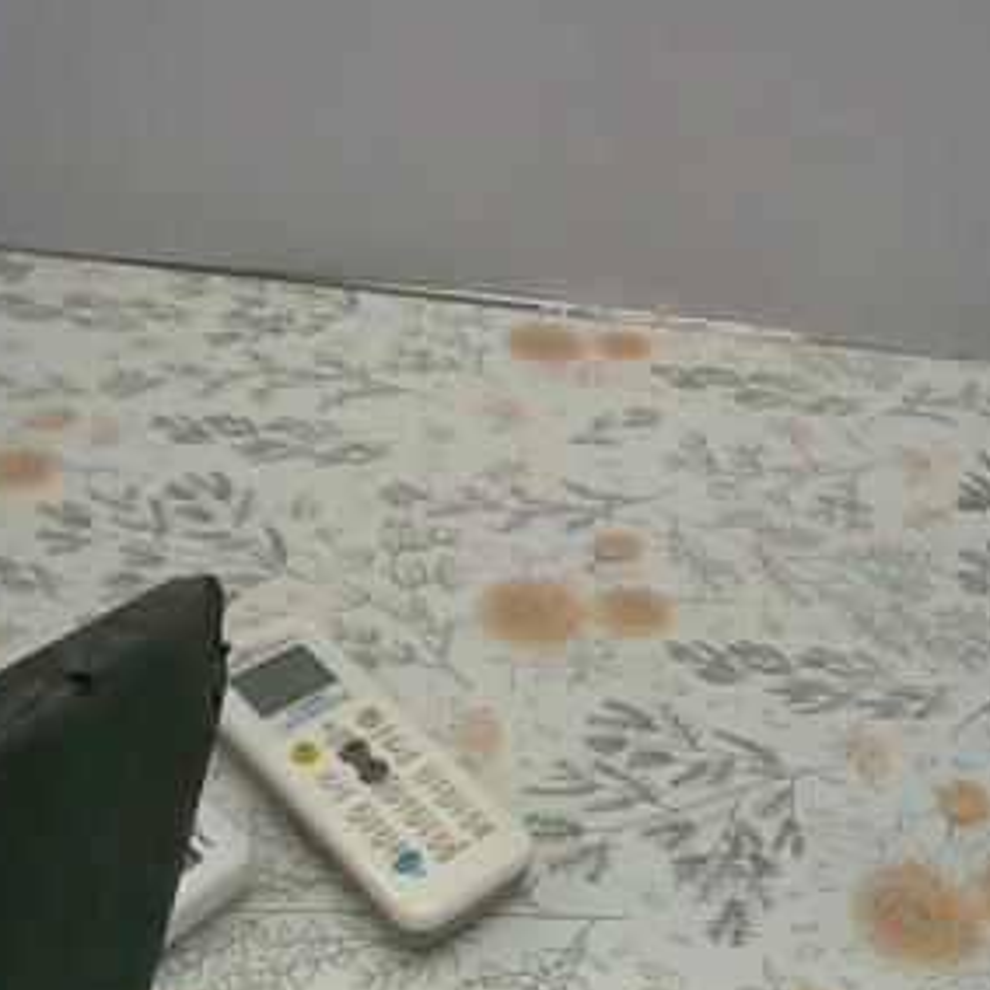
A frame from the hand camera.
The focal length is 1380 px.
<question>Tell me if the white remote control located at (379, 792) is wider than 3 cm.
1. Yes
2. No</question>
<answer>1. Yes</answer>
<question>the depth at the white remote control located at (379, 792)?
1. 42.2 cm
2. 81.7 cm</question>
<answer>1. 42.2 cm</answer>
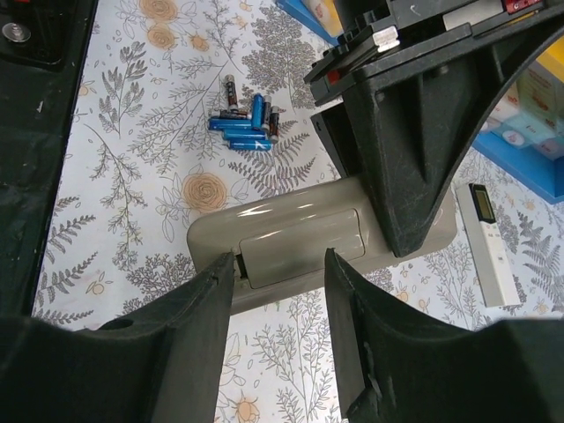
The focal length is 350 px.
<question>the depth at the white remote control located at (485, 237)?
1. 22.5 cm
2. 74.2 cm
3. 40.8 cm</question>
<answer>3. 40.8 cm</answer>
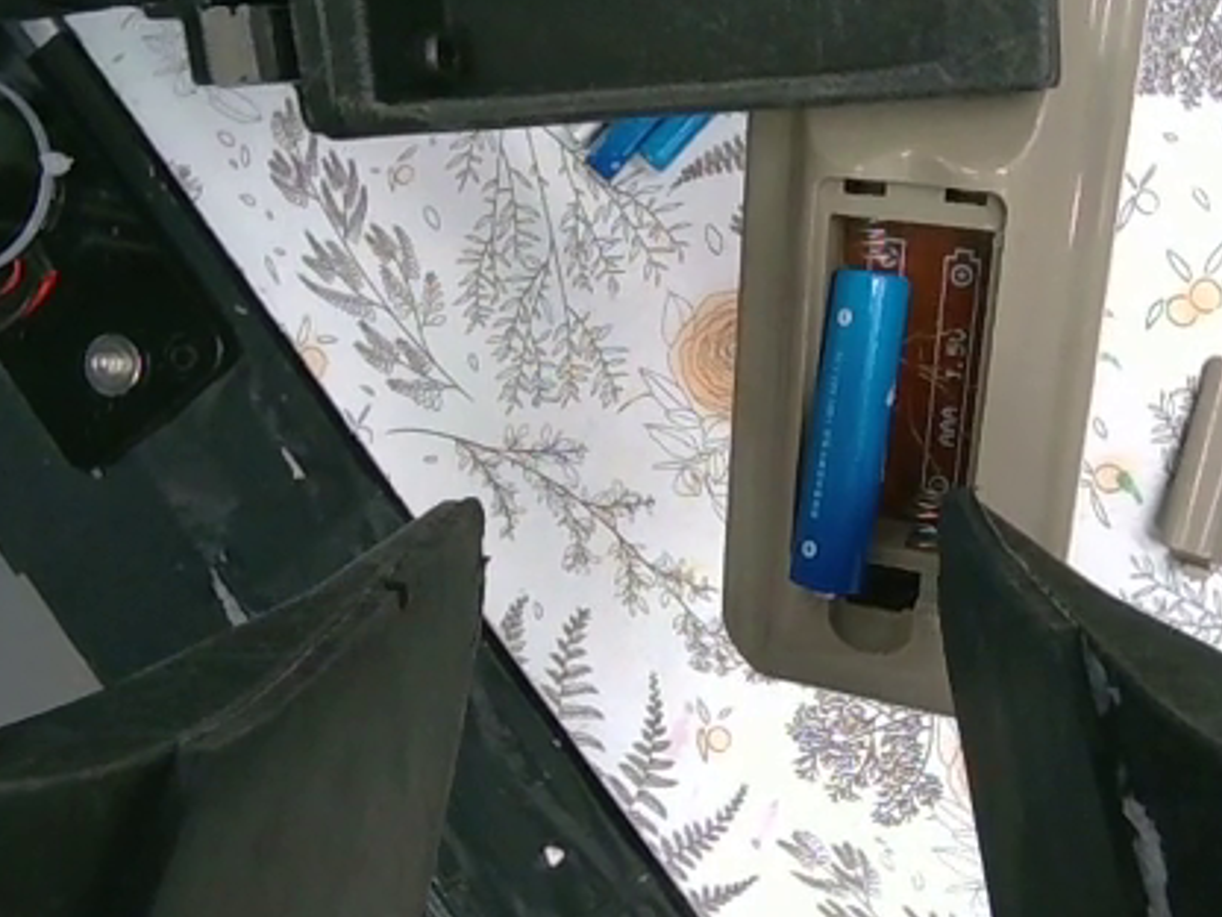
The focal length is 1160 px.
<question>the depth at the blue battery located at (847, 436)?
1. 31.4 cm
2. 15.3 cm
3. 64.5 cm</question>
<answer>2. 15.3 cm</answer>
